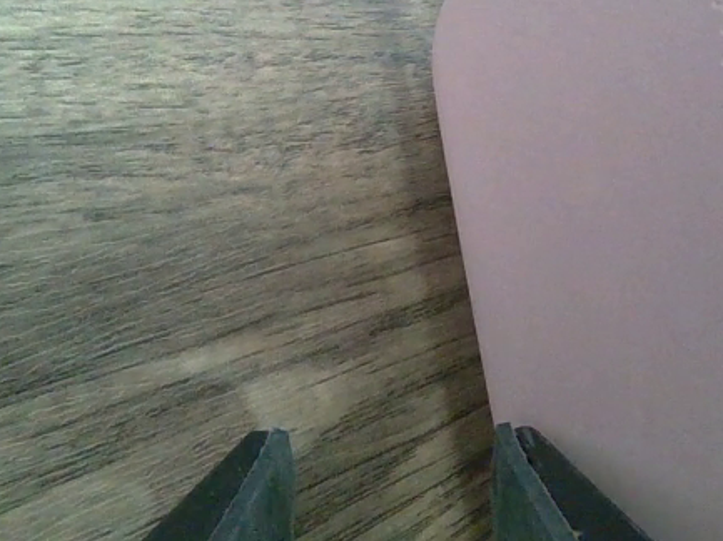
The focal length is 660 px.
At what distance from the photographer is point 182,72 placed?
10.3 centimetres

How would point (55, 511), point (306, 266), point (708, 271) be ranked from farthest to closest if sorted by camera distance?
point (306, 266) > point (55, 511) > point (708, 271)

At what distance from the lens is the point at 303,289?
0.357ft

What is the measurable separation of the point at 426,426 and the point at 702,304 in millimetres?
61

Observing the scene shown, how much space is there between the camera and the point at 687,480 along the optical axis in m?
0.072

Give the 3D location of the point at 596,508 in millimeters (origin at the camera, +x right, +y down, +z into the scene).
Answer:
(24, 24, 67)

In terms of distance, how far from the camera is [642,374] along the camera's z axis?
2.98 inches

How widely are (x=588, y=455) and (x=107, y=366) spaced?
6.6 centimetres

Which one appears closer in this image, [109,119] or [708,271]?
[708,271]

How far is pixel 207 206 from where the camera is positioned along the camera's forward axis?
0.102m

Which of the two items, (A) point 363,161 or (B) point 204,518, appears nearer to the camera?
(B) point 204,518

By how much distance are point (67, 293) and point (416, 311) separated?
0.058 meters

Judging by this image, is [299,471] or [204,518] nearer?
[204,518]

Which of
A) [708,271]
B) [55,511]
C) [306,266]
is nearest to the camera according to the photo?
[708,271]

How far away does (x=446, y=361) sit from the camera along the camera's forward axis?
0.401 ft

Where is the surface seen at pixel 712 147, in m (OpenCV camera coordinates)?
(0.035, -0.012, 0.063)

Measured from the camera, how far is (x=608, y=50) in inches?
2.85

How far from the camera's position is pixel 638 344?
0.075 m

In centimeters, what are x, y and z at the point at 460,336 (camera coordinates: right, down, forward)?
(1.9, 1.2, 12.5)

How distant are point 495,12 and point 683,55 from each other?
3.1 centimetres

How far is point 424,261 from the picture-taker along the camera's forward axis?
0.123 meters

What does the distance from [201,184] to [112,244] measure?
0.053 ft
